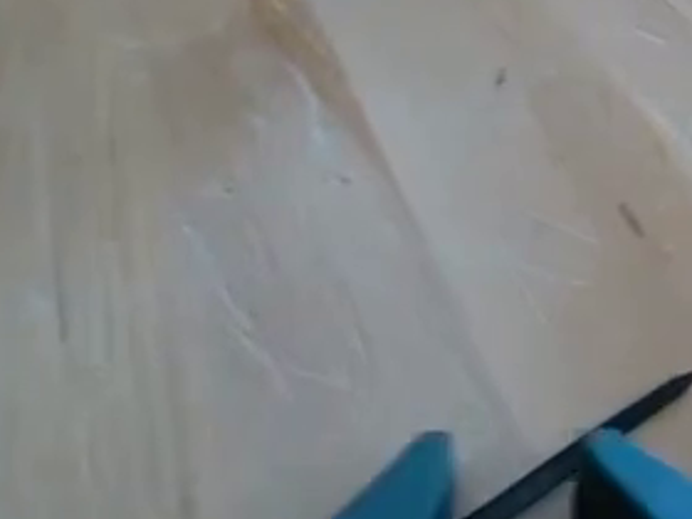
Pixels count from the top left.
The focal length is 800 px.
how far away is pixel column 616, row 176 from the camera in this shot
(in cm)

12.4 cm

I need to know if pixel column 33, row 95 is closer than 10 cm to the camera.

No

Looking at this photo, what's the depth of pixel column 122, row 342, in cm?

13.0 cm

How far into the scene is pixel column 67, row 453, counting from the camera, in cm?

12.2 cm

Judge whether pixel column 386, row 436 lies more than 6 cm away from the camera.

Yes

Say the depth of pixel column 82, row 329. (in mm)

133 mm

